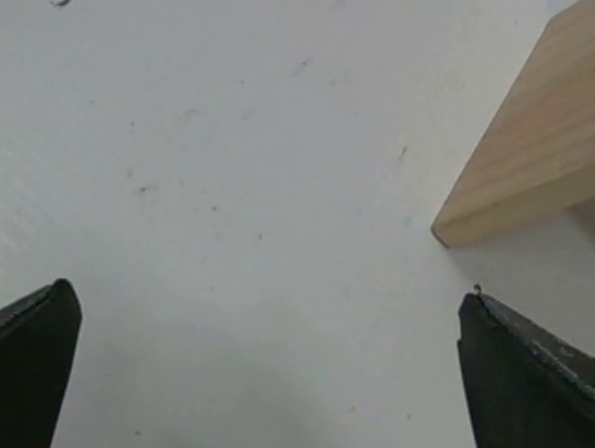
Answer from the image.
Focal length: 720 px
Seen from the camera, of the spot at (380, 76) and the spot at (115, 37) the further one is the spot at (380, 76).
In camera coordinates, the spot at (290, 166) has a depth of 12.1 in.
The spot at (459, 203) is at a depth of 13.2 in.
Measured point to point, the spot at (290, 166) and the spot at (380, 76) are 3.1 in apart.
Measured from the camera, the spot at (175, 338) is 10.2 in away.
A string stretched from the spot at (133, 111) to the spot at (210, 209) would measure 1.9 in.
